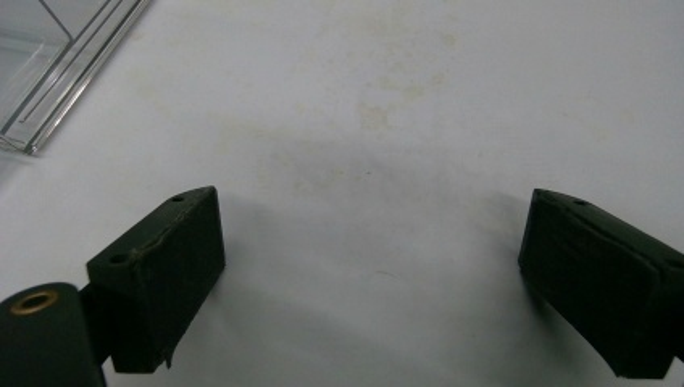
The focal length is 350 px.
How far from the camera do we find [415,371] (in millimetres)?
89

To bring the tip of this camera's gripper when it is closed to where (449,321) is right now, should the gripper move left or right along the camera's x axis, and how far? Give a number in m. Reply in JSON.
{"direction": "right", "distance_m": 0.020}

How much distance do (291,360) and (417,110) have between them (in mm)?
90

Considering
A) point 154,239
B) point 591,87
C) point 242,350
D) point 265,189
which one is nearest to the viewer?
point 154,239

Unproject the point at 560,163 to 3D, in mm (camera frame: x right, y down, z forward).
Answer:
(74, -10, 117)

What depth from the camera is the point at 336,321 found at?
94mm

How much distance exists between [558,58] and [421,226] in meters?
0.095

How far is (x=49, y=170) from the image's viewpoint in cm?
11.2

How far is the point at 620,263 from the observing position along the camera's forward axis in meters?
0.063

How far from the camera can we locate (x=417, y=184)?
112 mm

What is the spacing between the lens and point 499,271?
10.1 centimetres

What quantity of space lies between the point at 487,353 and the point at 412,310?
22 millimetres

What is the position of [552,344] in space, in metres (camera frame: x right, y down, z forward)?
(0.056, 0.040, 0.092)

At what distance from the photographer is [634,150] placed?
12.0cm

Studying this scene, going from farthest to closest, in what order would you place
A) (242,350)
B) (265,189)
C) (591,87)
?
(591,87)
(265,189)
(242,350)

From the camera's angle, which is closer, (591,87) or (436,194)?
(436,194)

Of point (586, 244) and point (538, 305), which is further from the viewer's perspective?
point (538, 305)

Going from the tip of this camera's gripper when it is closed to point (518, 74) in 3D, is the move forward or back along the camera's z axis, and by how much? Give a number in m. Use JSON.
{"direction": "forward", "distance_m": 0.022}

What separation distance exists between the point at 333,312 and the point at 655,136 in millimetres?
128

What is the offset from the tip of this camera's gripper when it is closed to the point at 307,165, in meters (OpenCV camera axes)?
(-0.020, -0.016, 0.002)

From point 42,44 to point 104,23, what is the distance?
0.026m

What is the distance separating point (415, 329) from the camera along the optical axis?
93 mm

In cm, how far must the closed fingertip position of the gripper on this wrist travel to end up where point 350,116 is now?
3.6

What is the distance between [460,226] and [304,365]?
0.059m

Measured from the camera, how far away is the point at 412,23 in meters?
0.145

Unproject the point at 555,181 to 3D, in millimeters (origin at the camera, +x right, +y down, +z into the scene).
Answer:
(70, -4, 114)

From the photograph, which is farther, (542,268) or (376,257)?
(376,257)
